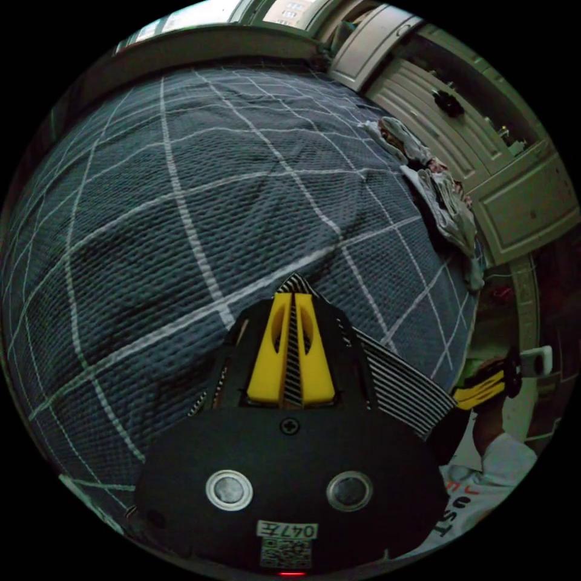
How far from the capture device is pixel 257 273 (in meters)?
0.24

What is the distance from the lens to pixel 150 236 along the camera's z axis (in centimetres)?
19.6

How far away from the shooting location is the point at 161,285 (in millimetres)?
191

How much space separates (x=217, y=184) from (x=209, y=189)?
0.065 feet

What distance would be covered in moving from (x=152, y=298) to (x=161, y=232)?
10.2cm

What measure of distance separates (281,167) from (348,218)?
188 millimetres

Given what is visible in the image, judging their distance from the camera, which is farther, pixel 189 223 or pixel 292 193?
pixel 292 193

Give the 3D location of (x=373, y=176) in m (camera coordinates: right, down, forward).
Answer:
(0.266, -0.386, 0.440)

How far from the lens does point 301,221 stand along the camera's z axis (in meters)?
0.30

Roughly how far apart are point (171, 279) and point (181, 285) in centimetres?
1.7

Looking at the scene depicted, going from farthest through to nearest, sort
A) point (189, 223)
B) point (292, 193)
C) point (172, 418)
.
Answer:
1. point (292, 193)
2. point (189, 223)
3. point (172, 418)

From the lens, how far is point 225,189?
0.26 meters

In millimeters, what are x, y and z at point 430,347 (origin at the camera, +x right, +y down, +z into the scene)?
(372, 141, 358)

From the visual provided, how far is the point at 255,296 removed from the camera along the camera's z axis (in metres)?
0.23

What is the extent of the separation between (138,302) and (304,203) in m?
0.33

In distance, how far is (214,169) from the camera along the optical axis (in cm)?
25.9

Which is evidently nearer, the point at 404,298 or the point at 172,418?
the point at 172,418

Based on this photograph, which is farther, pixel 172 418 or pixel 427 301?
pixel 427 301

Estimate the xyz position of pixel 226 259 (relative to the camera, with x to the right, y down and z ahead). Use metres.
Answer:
(-0.096, -0.052, 0.234)

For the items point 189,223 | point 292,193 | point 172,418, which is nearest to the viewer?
point 172,418

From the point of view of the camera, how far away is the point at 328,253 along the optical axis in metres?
0.29

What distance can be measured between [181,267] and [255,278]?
107mm

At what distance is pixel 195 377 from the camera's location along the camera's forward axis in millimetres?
181
